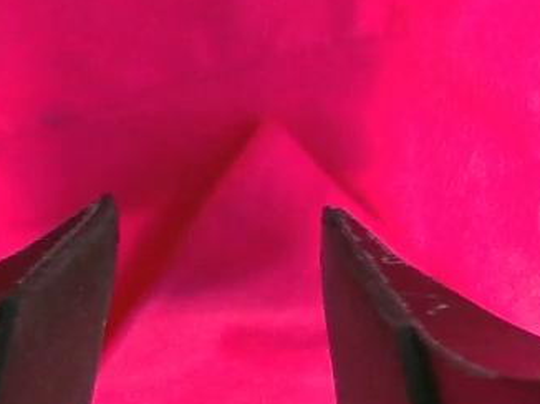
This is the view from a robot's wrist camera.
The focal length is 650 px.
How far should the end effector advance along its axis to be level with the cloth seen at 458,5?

4.4 cm

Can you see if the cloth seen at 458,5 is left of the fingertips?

Nope

